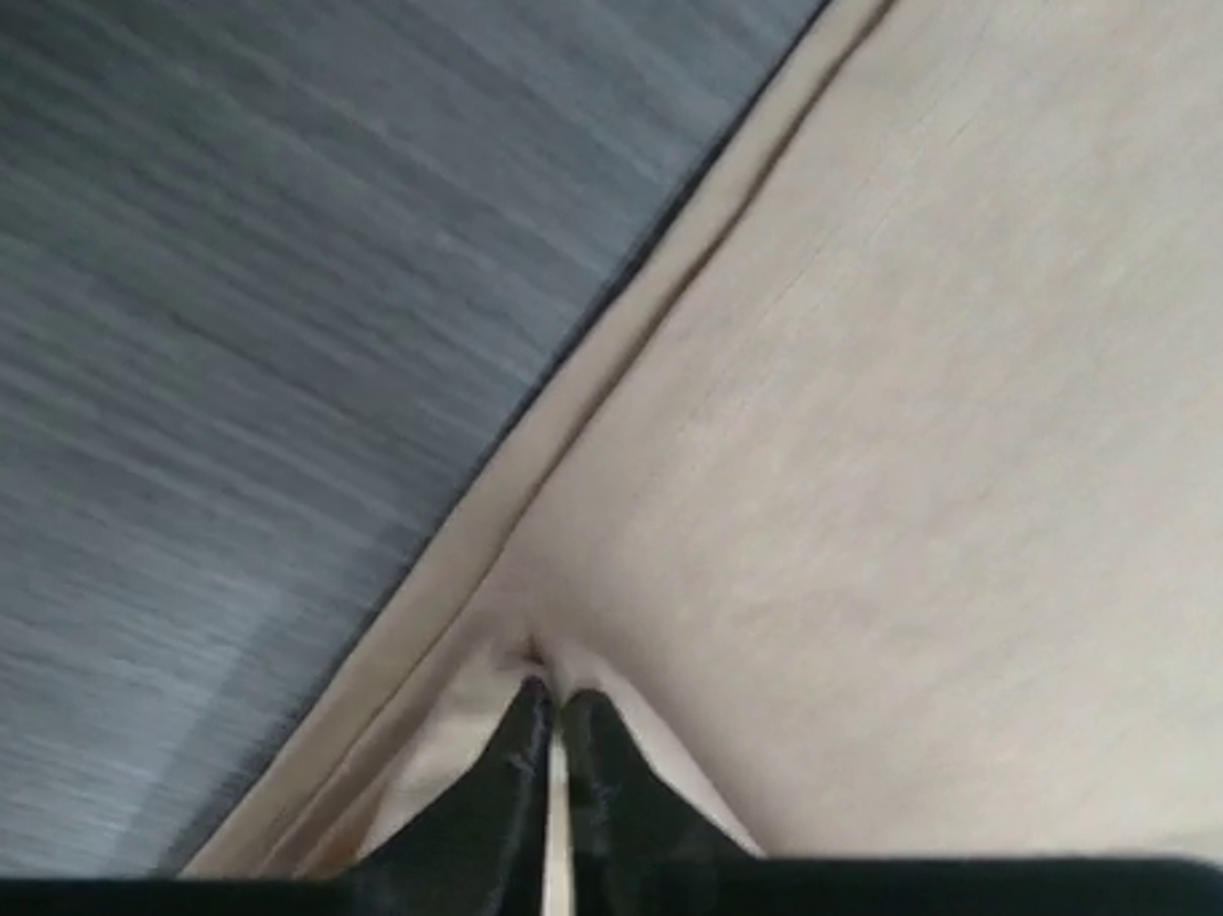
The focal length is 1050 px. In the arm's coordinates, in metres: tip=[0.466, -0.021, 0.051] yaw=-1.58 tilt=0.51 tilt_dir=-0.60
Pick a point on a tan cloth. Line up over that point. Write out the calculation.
Tan cloth: pixel (992, 490)
Spot straight below the gripper: (506, 599)
Gap right in the image ≈ 0.094 m
Gap up in the image ≈ 0.011 m
Image right, in the arm's axes = (cos(yaw), sin(yaw)) = (cos(-1.58), sin(-1.58)) = (-0.009, -1.000)
Image up, in the arm's axes = (-sin(yaw), cos(yaw)) = (1.000, -0.009)
Move = gap right · image right + gap up · image up = 0.094 · (-0.009, -1.000) + 0.011 · (1.000, -0.009) = (0.010, -0.094) m
Goal = tip + move = (0.466, -0.021) + (0.010, -0.094) = (0.476, -0.115) m
Distance to move = √(0.010² + (-0.094)²) = 0.095 m
Lined up to begin with (within 0.02 m)? 0.095 ≥ 0.02, so no
